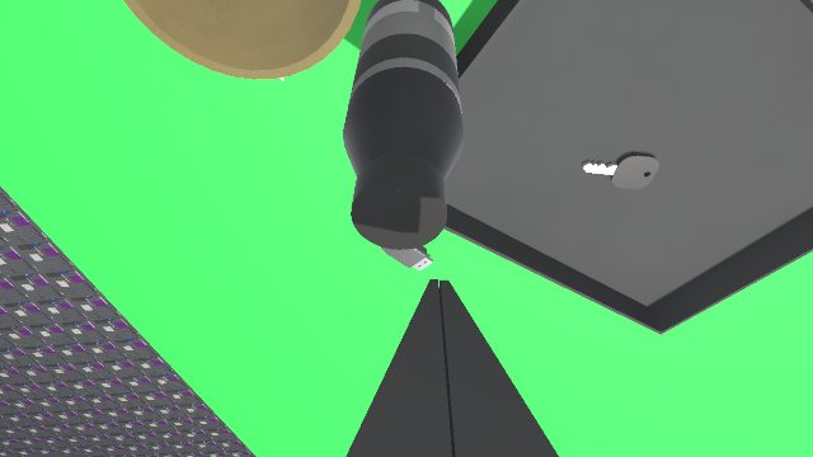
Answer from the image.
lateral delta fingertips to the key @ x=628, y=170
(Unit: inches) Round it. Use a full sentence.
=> In the left-right direction, the key @ x=628, y=170 is displaced from the claw by 5 inches right.
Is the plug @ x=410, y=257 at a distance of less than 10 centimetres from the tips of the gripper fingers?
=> no
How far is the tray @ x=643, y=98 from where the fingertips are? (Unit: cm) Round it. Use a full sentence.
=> The gap between the jaw tips and the tray @ x=643, y=98 is about 20 centimetres.
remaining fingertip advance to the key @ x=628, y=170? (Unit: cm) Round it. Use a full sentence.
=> Moving straight along its axis, the tool tip reaches the level of the key @ x=628, y=170 after 16 centimetres.
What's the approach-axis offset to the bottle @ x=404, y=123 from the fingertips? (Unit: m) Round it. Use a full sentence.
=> Measured along the approach axis, the fingertips are short of the bottle @ x=404, y=123 by 0.05 metres.
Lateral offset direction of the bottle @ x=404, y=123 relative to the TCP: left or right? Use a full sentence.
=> To line up with the bottle @ x=404, y=123, the gripper must shift left.
